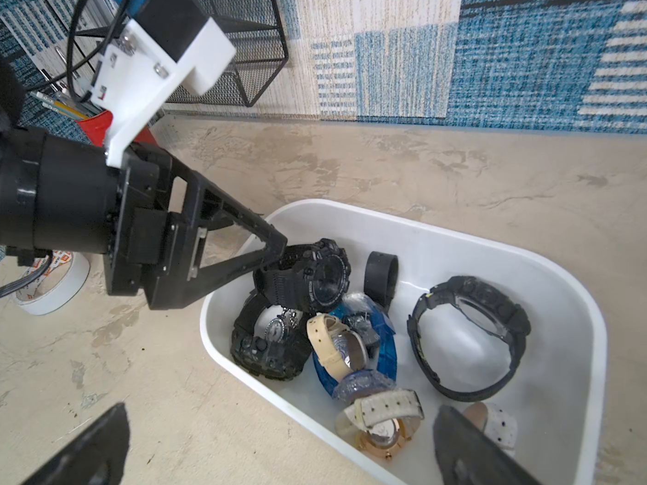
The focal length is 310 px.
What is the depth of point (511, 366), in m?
0.209
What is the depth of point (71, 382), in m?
0.327
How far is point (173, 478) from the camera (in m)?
0.246
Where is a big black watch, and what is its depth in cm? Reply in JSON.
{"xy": [303, 282], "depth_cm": 23.0}
